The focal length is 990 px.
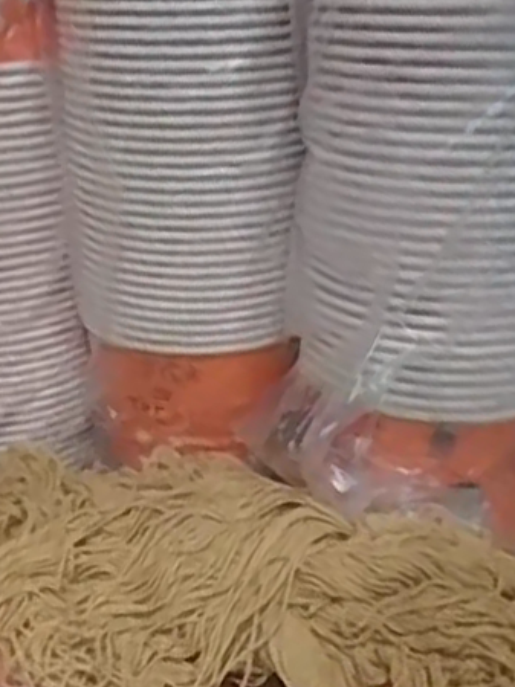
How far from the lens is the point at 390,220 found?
52.4 centimetres

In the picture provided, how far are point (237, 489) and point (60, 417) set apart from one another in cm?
20.7

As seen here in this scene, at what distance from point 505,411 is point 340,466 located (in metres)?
0.095

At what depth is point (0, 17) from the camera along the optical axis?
619mm

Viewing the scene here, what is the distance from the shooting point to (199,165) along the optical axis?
0.617 meters

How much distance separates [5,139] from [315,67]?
0.724 feet

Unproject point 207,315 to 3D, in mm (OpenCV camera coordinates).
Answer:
(-34, -18, 657)

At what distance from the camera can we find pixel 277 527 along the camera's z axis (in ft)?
1.749

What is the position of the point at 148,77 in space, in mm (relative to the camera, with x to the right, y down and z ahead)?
(-65, -157, 596)

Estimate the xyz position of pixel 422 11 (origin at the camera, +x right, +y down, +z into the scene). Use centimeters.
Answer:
(7.8, -15.8, 49.1)

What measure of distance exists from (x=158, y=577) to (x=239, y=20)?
12.44 inches

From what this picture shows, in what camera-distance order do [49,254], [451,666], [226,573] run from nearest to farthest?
[451,666], [226,573], [49,254]

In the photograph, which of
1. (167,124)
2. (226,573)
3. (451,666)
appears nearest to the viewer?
(451,666)

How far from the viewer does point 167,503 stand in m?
0.583

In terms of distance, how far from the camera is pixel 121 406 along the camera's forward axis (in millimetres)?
684

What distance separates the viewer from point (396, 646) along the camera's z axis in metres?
0.482

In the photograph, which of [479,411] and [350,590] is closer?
[350,590]

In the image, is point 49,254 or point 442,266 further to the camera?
point 49,254

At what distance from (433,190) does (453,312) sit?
0.219 feet

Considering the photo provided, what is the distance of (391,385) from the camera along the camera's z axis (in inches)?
21.73

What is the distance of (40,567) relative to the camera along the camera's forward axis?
1.793ft

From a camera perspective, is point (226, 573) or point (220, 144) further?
point (220, 144)

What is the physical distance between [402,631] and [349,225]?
0.699ft
